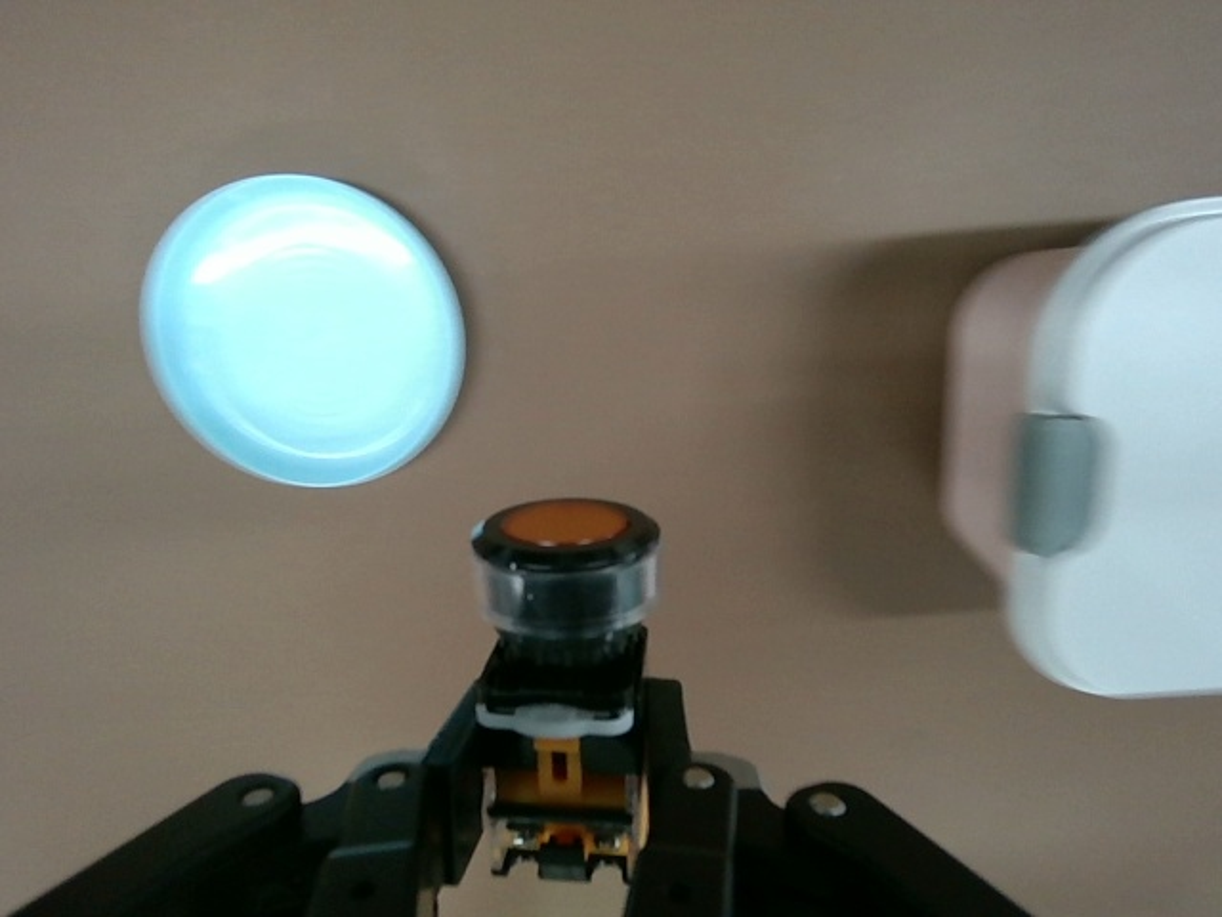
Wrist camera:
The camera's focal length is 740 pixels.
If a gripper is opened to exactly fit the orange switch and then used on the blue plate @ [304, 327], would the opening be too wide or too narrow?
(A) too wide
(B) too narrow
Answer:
(B)
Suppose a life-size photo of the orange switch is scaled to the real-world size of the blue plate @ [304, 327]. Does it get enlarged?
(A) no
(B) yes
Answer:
(B)
